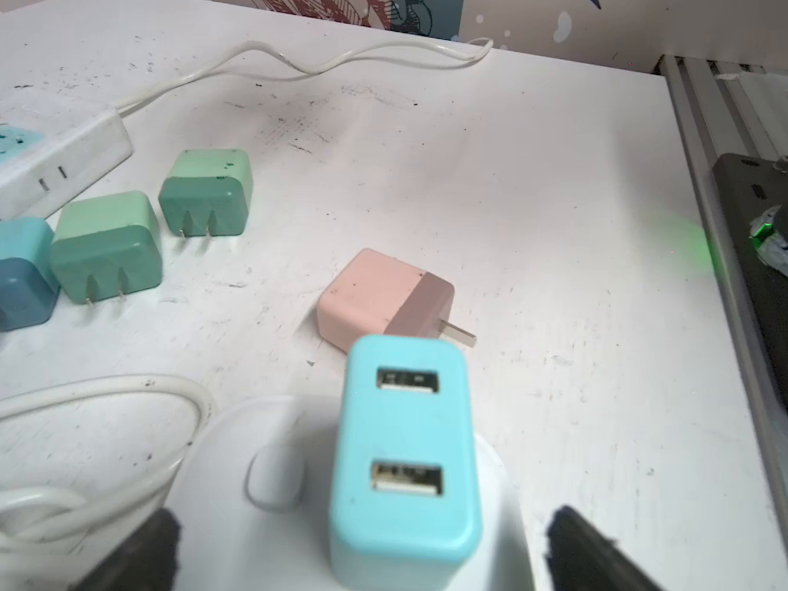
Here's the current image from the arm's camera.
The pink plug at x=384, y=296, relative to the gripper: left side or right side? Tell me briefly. Hmm, right.
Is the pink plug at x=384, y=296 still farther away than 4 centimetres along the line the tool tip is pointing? yes
